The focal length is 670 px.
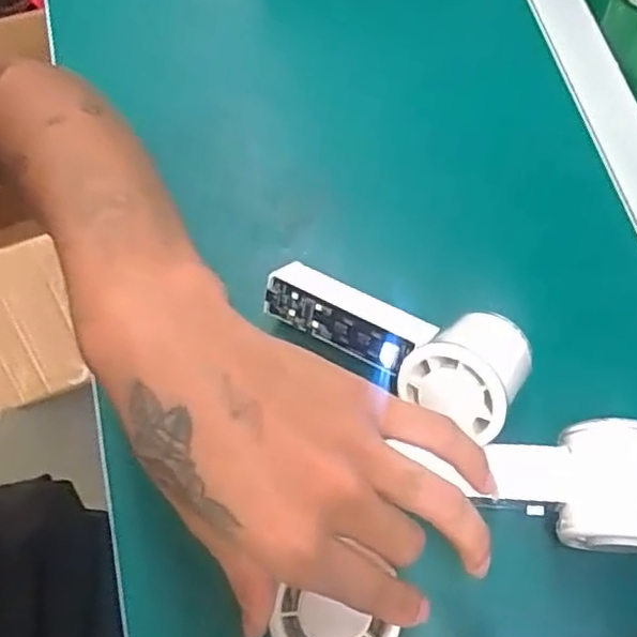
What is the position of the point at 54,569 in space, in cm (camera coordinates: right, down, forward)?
(-17.0, 16.6, 46.0)

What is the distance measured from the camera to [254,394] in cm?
24.1

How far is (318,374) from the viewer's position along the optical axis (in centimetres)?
26.0

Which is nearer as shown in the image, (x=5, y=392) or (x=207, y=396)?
(x=207, y=396)

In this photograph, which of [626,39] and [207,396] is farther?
[626,39]

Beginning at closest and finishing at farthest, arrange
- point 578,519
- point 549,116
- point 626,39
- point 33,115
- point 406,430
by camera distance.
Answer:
point 406,430
point 578,519
point 33,115
point 549,116
point 626,39

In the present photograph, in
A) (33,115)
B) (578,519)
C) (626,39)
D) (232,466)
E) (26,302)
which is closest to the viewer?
(232,466)

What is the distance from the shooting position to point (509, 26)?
1.689ft

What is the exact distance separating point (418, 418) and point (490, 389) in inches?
2.55

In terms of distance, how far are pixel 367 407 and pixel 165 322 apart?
3.18 inches

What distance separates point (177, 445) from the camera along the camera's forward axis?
0.238m

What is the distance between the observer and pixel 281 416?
241 millimetres

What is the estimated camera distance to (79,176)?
310 mm

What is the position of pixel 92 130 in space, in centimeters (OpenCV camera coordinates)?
(-10.3, -8.7, 33.6)

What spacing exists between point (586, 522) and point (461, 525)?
9.4cm

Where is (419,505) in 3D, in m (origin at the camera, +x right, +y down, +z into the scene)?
(0.039, 0.071, 0.247)

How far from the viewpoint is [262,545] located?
0.229m

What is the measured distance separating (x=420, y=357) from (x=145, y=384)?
140 millimetres

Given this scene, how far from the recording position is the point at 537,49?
19.20 inches

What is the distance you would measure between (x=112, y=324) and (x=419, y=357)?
14.5cm

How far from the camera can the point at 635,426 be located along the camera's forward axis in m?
0.313

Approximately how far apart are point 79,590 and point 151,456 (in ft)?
0.888

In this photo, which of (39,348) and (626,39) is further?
(39,348)
